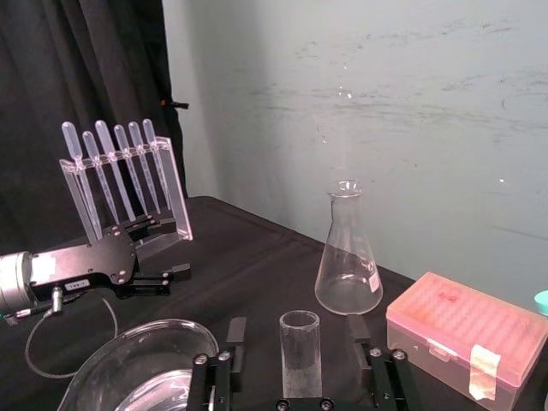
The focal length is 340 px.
Input: Estimate the true distance between pixel (263,48) and pixel (316,162).
A) 13.6 inches
B) 3.3 inches
C) 8.5 inches
D) 5.3 inches
Output: A) 13.6 inches
Input: Kindly provide the distance between pixel (258,361) and pixel (314,291).
A) 5.1 inches
B) 2.7 inches
Output: A) 5.1 inches
Input: Range to pixel (314,291)?
A) 18.3 inches
B) 26.2 inches
C) 8.9 inches
D) 12.8 inches
Output: A) 18.3 inches
Input: Estimate depth: pixel (248,131).
A) 21.3 inches
B) 44.2 inches
C) 10.2 inches
Output: B) 44.2 inches
Input: For pixel (219,157) and pixel (263,48), how much farther from the camera is the first?
A) 8.0 inches
B) 16.0 inches
Output: B) 16.0 inches
Input: please estimate depth for pixel (331,264)
A) 16.1 inches
B) 29.4 inches
C) 53.5 inches
Output: A) 16.1 inches
